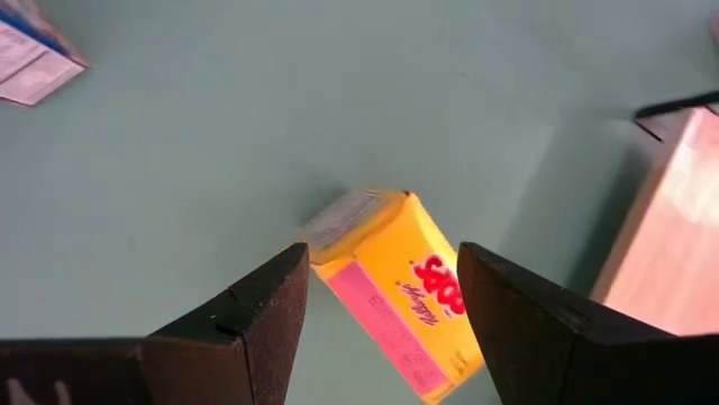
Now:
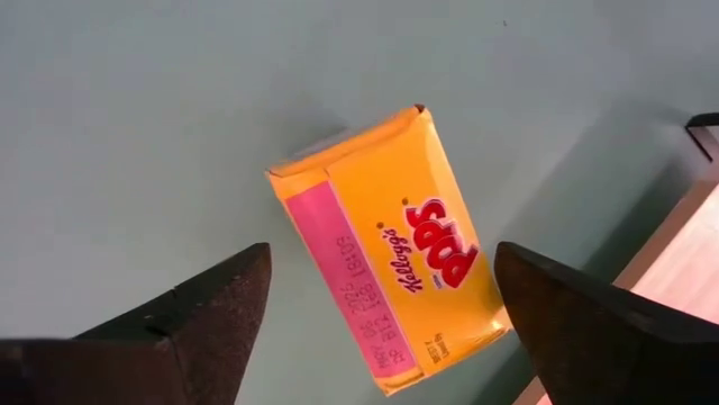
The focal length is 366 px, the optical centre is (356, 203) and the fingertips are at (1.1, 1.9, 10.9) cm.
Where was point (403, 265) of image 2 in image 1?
[420, 307]
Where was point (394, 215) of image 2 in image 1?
[406, 273]
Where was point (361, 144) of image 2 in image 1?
[371, 229]
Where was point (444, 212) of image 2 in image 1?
[441, 262]
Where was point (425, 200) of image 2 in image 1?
[425, 257]
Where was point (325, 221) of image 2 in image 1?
[358, 289]
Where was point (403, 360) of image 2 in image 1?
[437, 377]
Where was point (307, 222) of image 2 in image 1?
[346, 292]
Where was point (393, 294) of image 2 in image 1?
[418, 329]
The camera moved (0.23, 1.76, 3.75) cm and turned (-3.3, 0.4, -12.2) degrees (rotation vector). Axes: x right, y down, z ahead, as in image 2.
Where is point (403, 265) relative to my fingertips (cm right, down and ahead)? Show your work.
Same point in image 1: (420, 307)
Lens distortion: small
Without the rotation = (420, 307) rotated by (3.3, -0.4, 12.2) degrees = (396, 295)
Disparity in y = 295 − 265 = 30 px
Pixels from centre = 295 − 203 = 92 px
Depth = (focal length × move down − pixels from centre × move ahead) / disparity = (366 × 1.76 − 92 × 3.75) / 30 = (644.16 − 345) / 30 = 299.16 / 30 = 10.0 cm
Right of the camera = (x − centre x) × depth / focal length = (403 − 356) × 10.0 / 366 = 1.3 cm
Down from the camera = (y − centre y) × depth / focal length = (265 − 203) × 10.0 / 366 = 1.7 cm
From the fingertips = (right, down, depth) − fingertips = (1.3, 1.7, 10.0) − (1.1, 1.9, 10.9) = (0.2, -0.2, -0.9) cm
If I closed now, would that point be between the fingertips? yes
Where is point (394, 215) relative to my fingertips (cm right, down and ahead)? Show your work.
Same point in image 1: (406, 273)
Lens distortion: small
Without the rotation = (406, 273) rotated by (3.3, -0.4, 12.2) degrees = (389, 260)
Disparity in y = 260 − 215 = 45 px
Pixels from centre = 260 − 203 = 57 px
Depth = (focal length × move down − pixels from centre × move ahead) / disparity = (366 × 1.76 − 57 × 3.75) / 45 = (644.16 − 213.75) / 45 = 430.41 / 45 = 9.6 cm
Right of the camera = (x − centre x) × depth / focal length = (394 − 356) × 9.6 / 366 = 1.0 cm
Down from the camera = (y − centre y) × depth / focal length = (215 − 203) × 9.6 / 366 = 0.3 cm
From the fingertips = (right, down, depth) − fingertips = (1.0, 0.3, 9.6) − (1.1, 1.9, 10.9) = (-0.1, -1.6, -1.3) cm
If I closed now, would that point be between the fingertips? no
